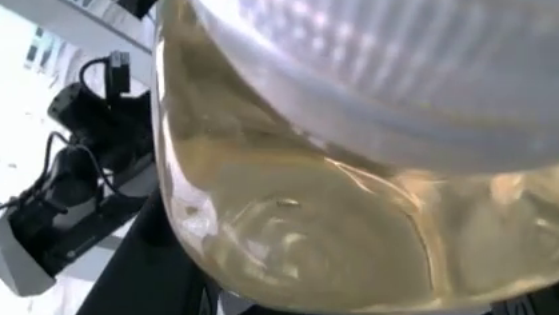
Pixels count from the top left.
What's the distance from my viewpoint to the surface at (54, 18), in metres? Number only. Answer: 1.698
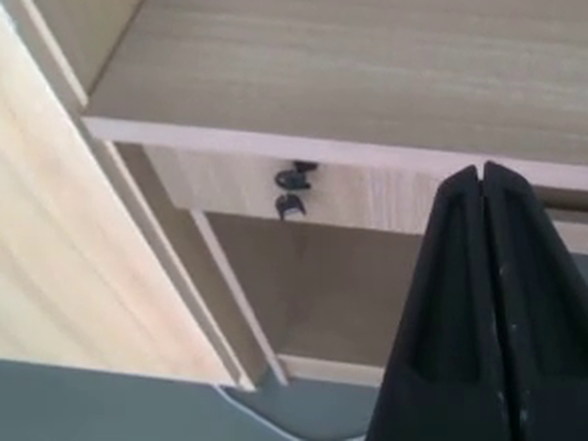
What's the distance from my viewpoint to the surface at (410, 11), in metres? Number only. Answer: 0.538
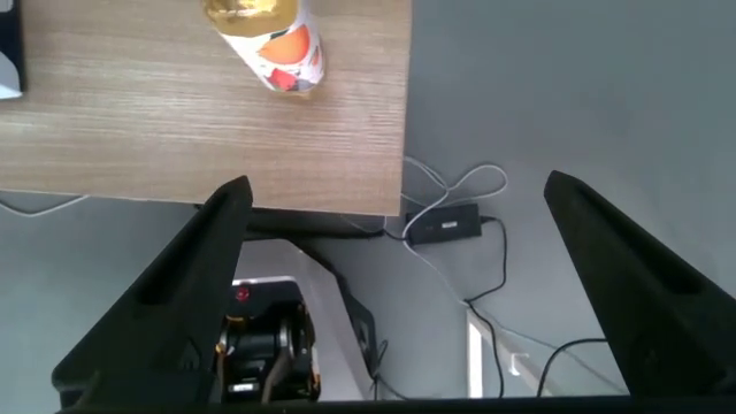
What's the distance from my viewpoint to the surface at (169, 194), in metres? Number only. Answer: 0.369
